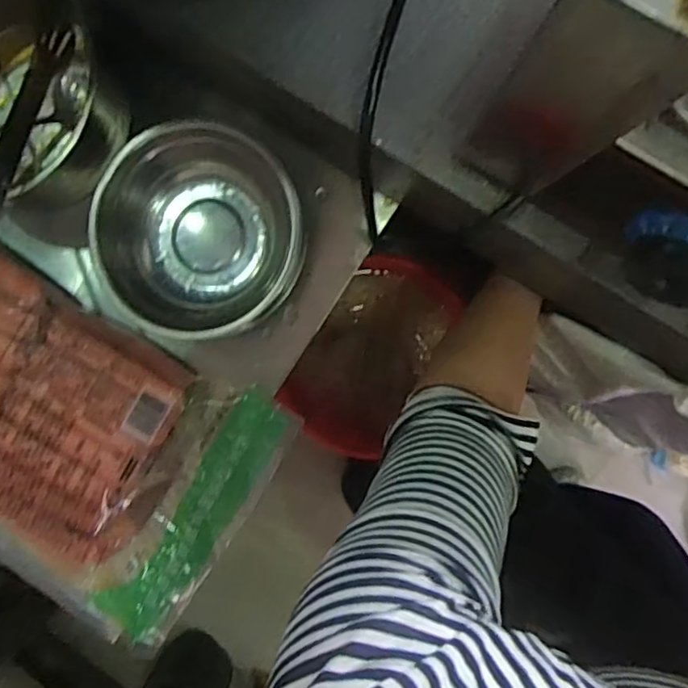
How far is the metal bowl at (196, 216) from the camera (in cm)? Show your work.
Edges: (196, 121), (196, 340)
Real size ≈ 17.6 cm
Size in pixels = 340 − 121 = 219 px
Focal length ≈ 630 px
Distance from the camera = focal length × real size ÷ size in pixels = 630 × 17.6 ÷ 219 = 50.6 cm
